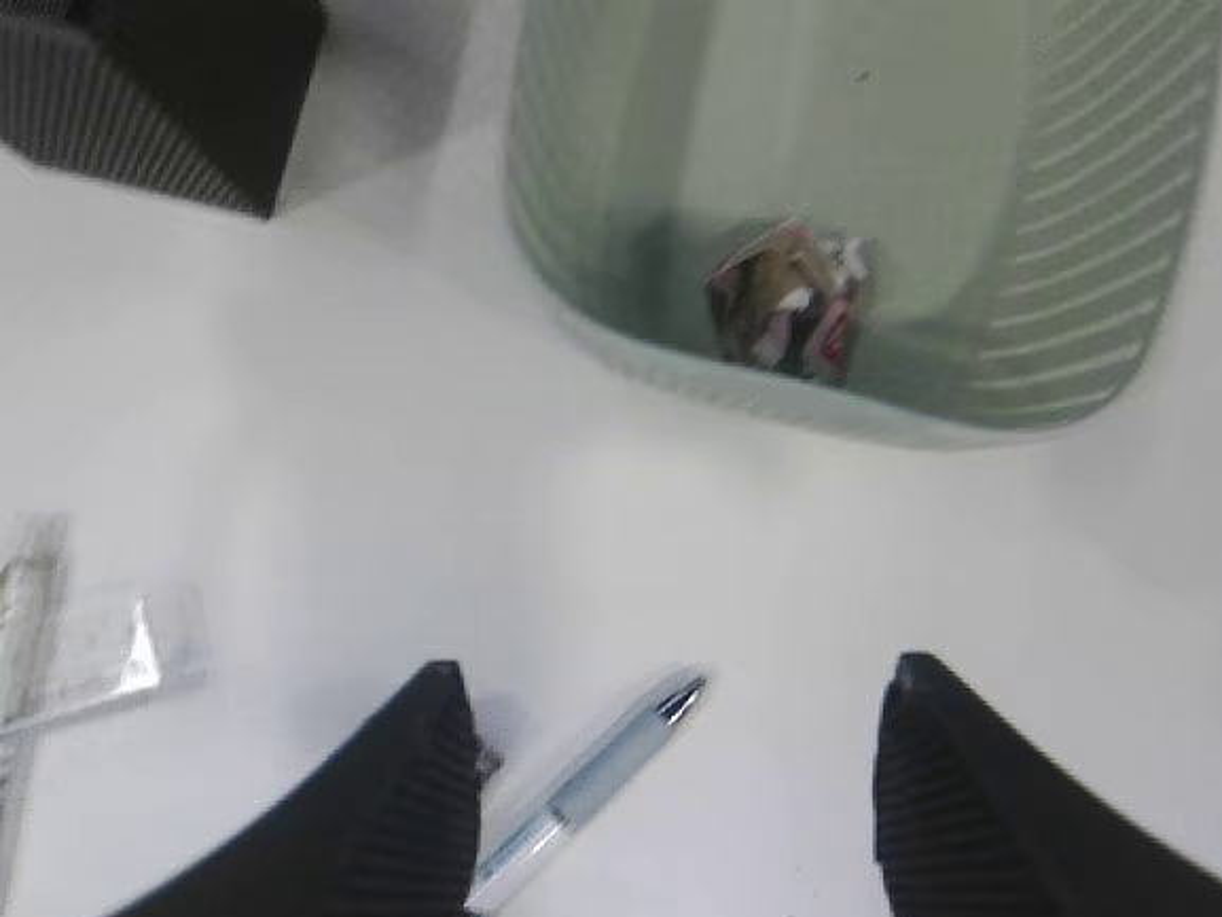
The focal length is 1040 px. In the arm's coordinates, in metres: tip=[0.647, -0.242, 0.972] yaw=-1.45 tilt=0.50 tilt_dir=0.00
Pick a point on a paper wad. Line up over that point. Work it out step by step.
Paper wad: pixel (786, 295)
Where the gripper would land: (620, 599)
Error right in the image ≈ 0.047 m
Error up in the image ≈ 0.085 m
Image right, in the arm's axes = (cos(yaw), sin(yaw)) = (cos(-1.45), sin(-1.45)) = (0.121, -0.993)
Image up, in the arm's axes = (-sin(yaw), cos(yaw)) = (0.993, 0.121)
Move = error right × image right + error up × image up = 0.047 × (0.121, -0.993) + 0.085 × (0.993, 0.121) = (0.090, -0.036) m
Goal = tip + move = (0.647, -0.242) + (0.090, -0.036) = (0.737, -0.278) m
Length of the move = √(0.090² + (-0.036)²) = 0.097 m
Lined up before moving (within 0.02 m)? 0.097 ≥ 0.02, so no
